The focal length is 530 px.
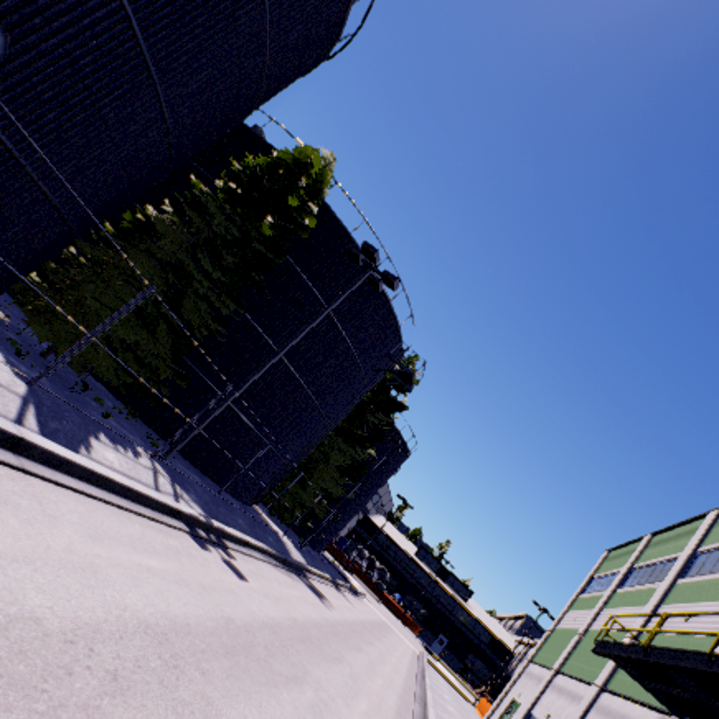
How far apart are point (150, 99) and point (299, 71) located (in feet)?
20.0

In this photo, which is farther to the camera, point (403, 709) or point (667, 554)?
point (667, 554)

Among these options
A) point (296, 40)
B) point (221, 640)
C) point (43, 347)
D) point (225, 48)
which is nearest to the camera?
point (221, 640)

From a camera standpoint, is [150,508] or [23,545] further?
[150,508]

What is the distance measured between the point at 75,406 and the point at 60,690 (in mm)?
9668

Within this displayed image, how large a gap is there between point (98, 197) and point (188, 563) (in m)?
8.99

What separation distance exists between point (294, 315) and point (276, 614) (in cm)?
1470

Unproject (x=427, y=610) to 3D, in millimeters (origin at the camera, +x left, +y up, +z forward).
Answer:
(-10430, -37672, 75597)

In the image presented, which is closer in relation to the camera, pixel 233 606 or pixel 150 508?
pixel 233 606

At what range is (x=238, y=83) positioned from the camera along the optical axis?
1398cm

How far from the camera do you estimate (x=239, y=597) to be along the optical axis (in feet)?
34.9

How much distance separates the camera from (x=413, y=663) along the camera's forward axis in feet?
99.9

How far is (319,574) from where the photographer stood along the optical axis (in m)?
27.1

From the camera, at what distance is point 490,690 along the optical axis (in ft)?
213

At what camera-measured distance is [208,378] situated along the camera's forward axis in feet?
75.7

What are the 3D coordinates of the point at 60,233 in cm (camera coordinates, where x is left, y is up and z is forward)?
(710, 295, 1361)

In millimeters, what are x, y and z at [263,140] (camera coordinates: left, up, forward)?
(4177, 9695, 24920)

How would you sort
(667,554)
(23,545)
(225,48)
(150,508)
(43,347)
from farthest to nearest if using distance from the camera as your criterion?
(667,554), (43,347), (225,48), (150,508), (23,545)

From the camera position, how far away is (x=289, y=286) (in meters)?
24.2

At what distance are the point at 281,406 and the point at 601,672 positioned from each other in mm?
19031

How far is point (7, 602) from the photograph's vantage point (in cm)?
442

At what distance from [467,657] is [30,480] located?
3142 inches

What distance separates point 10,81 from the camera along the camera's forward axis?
382 inches
